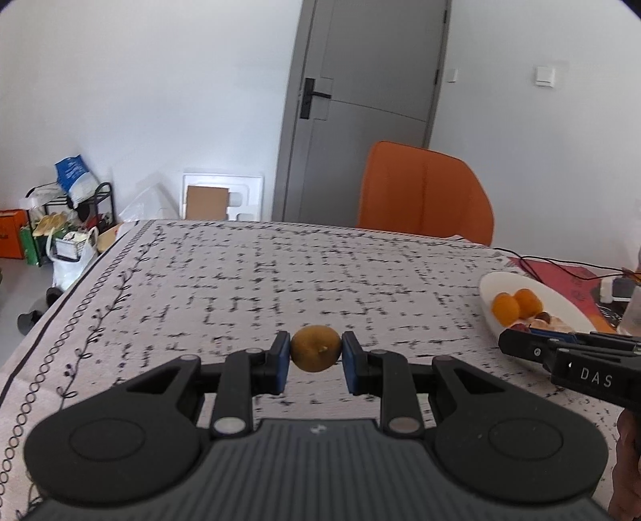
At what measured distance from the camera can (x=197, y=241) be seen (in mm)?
400

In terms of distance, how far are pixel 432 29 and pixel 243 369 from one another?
2045 millimetres

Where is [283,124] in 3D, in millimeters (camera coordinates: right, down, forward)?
(-191, -780, 1485)

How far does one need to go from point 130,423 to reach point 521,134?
1382mm

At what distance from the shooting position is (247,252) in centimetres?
39.0

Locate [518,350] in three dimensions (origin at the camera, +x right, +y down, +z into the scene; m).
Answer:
(0.126, 0.052, 0.154)

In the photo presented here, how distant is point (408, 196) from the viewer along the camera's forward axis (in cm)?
78.1

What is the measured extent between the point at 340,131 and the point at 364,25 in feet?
2.243

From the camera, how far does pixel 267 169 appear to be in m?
1.605

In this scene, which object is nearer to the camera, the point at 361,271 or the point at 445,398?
the point at 445,398

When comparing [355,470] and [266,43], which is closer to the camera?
[355,470]

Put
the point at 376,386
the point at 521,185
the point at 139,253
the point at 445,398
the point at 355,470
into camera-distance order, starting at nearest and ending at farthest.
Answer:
the point at 355,470 < the point at 445,398 < the point at 376,386 < the point at 139,253 < the point at 521,185

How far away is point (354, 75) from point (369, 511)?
1771 millimetres

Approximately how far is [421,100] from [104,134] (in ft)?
6.253

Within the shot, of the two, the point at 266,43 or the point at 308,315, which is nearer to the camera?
the point at 308,315

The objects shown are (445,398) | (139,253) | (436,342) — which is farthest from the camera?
(139,253)

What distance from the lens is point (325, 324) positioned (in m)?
0.283

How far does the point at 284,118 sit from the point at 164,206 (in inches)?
31.50

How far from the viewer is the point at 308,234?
0.473 meters

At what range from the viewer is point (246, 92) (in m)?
1.372

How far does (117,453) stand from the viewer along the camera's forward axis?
0.042 m

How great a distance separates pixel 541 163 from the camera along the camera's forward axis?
2.800 ft

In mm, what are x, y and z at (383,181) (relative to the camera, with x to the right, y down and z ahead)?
(159, -214, 705)
